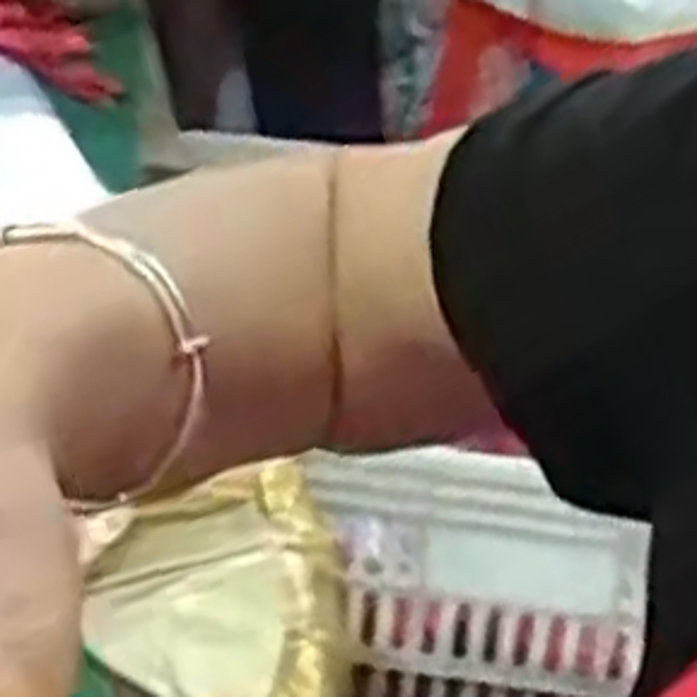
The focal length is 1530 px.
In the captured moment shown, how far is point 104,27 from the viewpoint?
120.4 cm

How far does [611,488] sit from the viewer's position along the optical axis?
0.346m

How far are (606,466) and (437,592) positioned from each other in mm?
667

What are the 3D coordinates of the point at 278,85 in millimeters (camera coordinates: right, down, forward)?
(-84, -315, 1831)

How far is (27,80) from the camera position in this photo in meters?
1.110

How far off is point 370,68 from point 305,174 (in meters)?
1.663

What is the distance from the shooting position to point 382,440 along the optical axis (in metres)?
0.390

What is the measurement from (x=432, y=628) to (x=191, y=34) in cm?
79.5

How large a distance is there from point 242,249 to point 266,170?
21 millimetres

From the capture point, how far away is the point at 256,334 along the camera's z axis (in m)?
0.358

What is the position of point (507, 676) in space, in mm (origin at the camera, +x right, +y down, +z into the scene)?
(105, 218, 1030)

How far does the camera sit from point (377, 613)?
3.358 feet

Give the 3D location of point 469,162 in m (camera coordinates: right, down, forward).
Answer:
(0.025, -0.039, 0.321)

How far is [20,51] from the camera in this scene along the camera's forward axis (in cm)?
115.2

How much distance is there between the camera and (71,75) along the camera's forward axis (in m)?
1.139

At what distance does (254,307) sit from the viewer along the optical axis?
36.0cm

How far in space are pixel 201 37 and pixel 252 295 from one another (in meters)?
1.285
